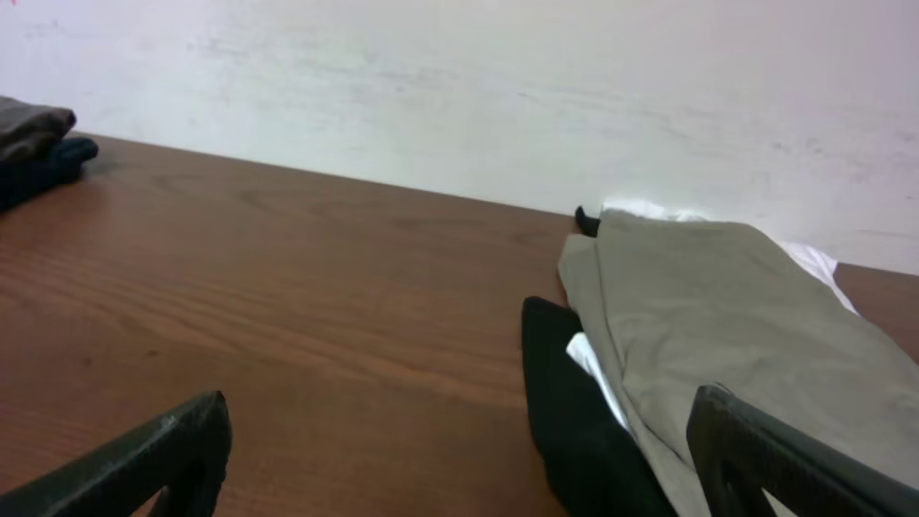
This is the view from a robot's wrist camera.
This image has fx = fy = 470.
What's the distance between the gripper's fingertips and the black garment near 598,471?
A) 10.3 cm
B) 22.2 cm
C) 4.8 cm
B
